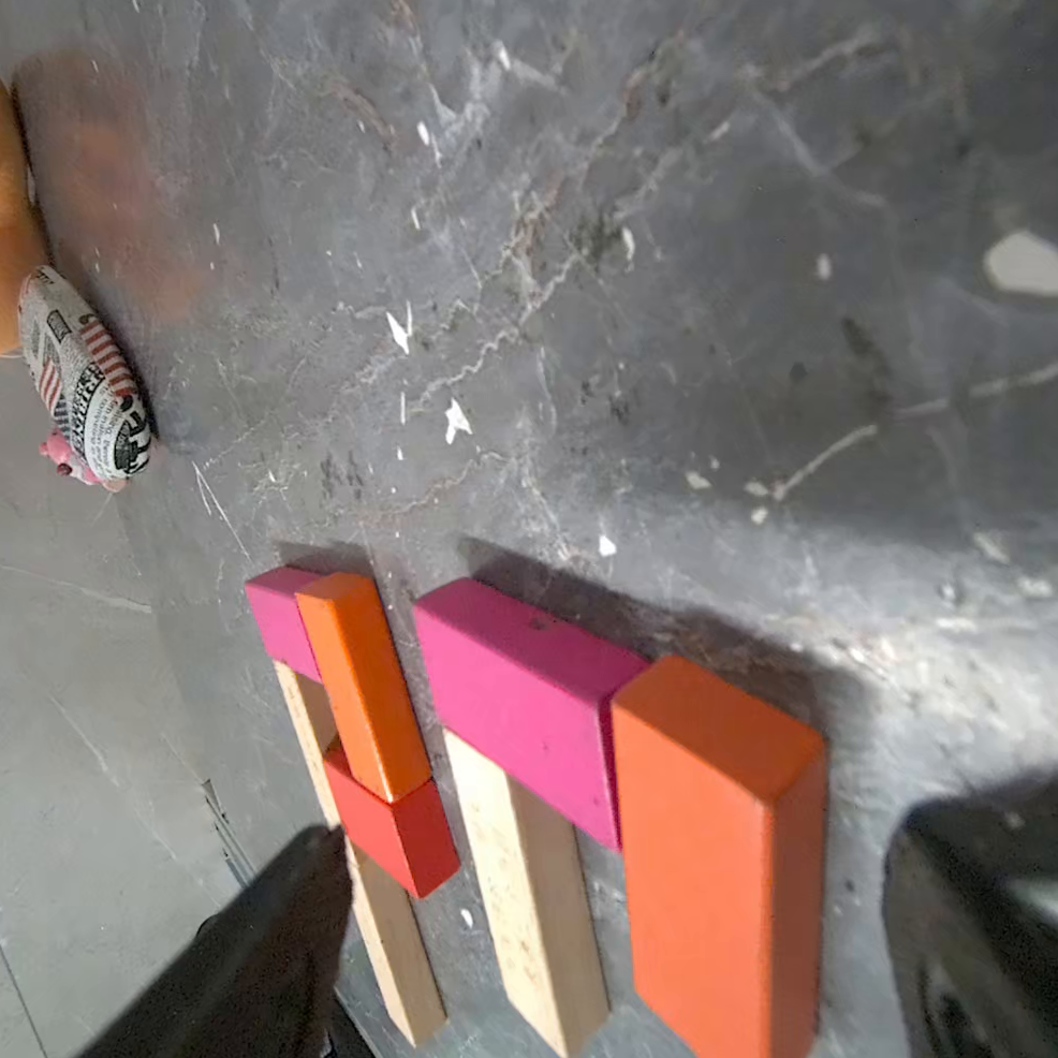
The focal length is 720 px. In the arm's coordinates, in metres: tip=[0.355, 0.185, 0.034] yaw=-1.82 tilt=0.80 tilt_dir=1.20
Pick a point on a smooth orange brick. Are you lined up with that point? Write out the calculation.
Smooth orange brick: at (718, 765)
Going straight down, the gripper lands at: (699, 804)
Offset right in the image ≈ 0.002 m
Offset up in the image ≈ 0.008 m
Image right, in the arm's axes = (cos(yaw), sin(yaw)) = (cos(-1.82), sin(-1.82)) = (-0.247, -0.969)
Image up, in the arm's axes = (-sin(yaw), cos(yaw)) = (0.969, -0.247)
Move = offset right × image right + offset up × image up = 0.002 × (-0.247, -0.969) + 0.008 × (0.969, -0.247) = (0.007, -0.004) m
Goal = tip + move = (0.355, 0.185) + (0.007, -0.004) = (0.362, 0.181) m
Distance to move = √(0.007² + (-0.004)²) = 0.008 m
Lined up (within 0.02 m)? 0.008 < 0.02, so yes
